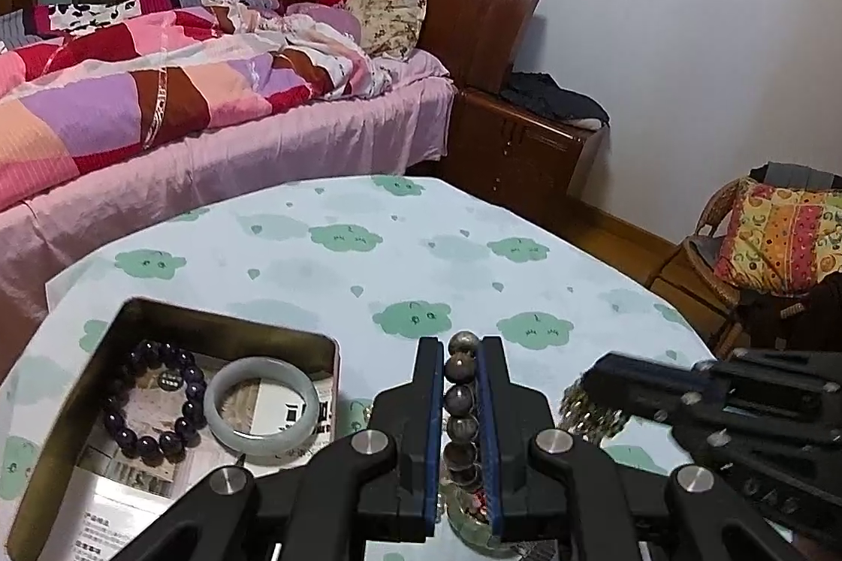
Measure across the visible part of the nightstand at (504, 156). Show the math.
Real span ≈ 50.4 cm
Edges: (448, 137), (572, 180)
Span in pixels = √((572 − 448)² + (180 − 137)²) = 131 px
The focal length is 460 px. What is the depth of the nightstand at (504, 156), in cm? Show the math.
Depth = focal length × real span ÷ span in pixels = 460 × 50.4 ÷ 131 = 177.0 cm
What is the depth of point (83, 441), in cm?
17.8
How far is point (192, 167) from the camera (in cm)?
83.0
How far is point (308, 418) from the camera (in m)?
0.248
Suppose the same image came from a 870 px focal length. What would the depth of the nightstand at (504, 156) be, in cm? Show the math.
Depth = focal length × real span ÷ span in pixels = 870 × 50.4 ÷ 131 = 334.7 cm
